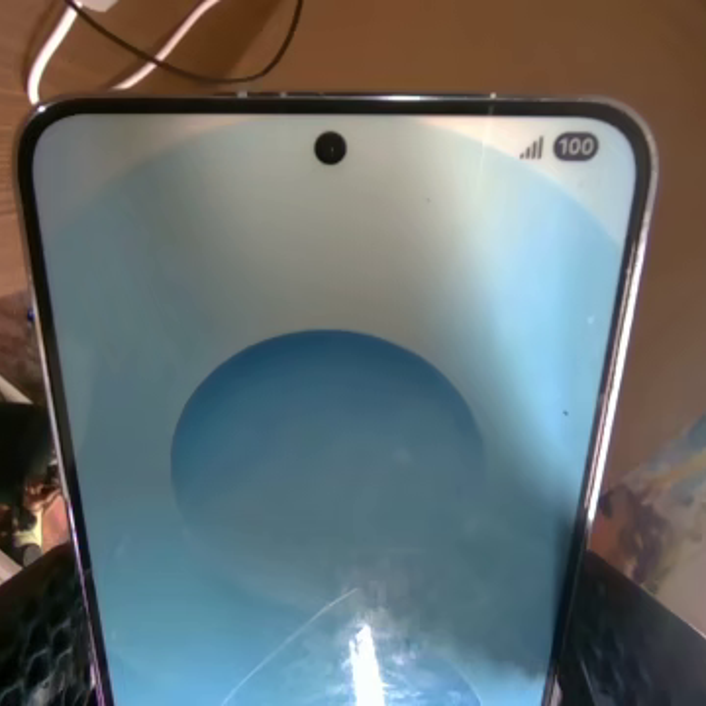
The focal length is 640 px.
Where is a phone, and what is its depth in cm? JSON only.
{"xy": [336, 265], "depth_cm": 7.3}
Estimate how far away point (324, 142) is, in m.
0.068
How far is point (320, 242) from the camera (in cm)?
7.2
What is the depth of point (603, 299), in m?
0.073
